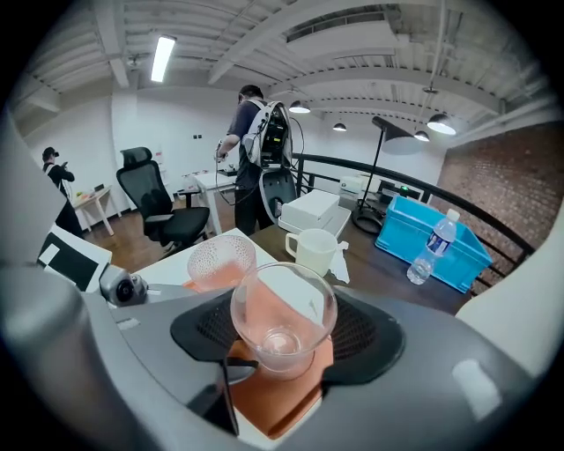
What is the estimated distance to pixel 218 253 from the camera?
15.4cm

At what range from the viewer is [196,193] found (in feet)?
4.011

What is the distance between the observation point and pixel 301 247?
273mm

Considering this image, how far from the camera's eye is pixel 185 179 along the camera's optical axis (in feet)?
8.807

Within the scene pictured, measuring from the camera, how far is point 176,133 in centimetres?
219.2

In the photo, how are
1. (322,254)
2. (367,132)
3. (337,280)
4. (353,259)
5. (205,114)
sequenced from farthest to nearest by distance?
(367,132) → (205,114) → (353,259) → (337,280) → (322,254)

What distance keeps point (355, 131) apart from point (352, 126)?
249 mm

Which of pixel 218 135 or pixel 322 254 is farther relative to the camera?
pixel 218 135

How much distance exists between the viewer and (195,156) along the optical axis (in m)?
2.696

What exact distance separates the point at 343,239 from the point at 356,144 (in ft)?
17.145

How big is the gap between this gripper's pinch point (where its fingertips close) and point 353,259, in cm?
34.4

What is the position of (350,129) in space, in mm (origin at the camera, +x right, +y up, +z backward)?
(2445, 3429, -4009)

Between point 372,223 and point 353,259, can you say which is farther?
point 372,223

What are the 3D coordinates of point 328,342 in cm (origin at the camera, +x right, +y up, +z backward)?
(5.9, -16.2, -13.6)

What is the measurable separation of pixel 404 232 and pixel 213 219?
128.8cm

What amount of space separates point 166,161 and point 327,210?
3662mm

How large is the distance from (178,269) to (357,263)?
0.500 metres

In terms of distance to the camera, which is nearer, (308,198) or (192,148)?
(308,198)

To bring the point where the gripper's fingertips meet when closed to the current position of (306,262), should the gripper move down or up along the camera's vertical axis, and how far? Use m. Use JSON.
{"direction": "down", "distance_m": 0.035}

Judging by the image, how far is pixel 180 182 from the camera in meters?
2.704

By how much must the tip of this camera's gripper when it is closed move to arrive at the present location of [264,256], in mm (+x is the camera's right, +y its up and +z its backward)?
(-46, -44, -252)

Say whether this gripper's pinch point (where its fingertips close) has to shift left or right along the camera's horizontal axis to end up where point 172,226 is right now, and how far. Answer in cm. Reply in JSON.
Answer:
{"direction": "left", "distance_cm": 92.6}

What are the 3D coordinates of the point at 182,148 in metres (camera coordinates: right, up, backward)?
(-2.376, 1.727, -2.433)

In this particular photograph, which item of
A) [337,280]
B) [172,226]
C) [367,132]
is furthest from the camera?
[367,132]

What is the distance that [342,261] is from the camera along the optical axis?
1.157ft

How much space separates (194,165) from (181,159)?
32.8cm

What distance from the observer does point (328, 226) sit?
0.489m
